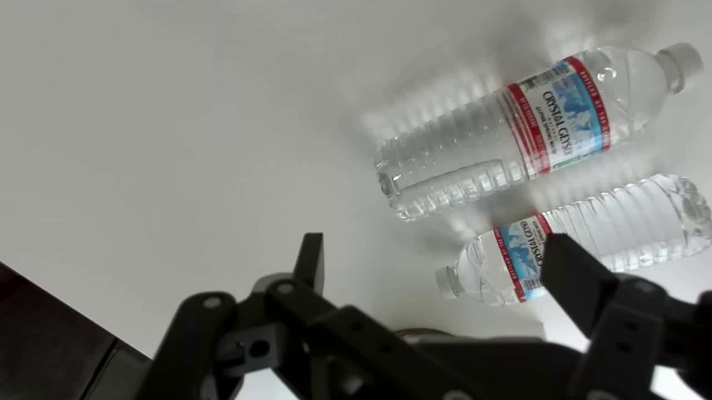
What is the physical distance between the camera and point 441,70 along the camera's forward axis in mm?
281

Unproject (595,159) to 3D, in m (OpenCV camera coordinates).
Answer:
(0.183, -0.034, 0.317)

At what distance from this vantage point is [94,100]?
305mm

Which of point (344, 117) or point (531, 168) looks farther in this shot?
point (344, 117)

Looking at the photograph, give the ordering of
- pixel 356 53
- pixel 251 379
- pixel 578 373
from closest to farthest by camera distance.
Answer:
pixel 578 373 → pixel 356 53 → pixel 251 379

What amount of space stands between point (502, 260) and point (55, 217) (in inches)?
15.51

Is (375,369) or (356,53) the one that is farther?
(356,53)

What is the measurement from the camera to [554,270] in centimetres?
15.0

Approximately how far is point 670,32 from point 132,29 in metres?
0.351

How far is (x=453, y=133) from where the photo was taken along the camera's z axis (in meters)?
0.259

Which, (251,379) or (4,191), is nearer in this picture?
(4,191)

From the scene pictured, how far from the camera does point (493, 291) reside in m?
0.320

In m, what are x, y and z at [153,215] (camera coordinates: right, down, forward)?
(-0.185, 0.012, 0.367)

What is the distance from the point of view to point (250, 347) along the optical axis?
113mm

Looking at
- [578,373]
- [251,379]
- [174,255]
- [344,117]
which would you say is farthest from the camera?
[251,379]

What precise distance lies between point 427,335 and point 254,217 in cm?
23.2

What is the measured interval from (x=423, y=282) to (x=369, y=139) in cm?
16.5

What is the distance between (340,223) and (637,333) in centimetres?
28.4

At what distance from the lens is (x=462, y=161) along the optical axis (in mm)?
256

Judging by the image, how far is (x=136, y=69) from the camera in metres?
0.289

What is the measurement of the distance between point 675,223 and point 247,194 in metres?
0.322

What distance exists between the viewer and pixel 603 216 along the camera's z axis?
30.1 centimetres

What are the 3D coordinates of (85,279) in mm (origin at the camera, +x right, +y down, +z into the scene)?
(-281, 78, 419)
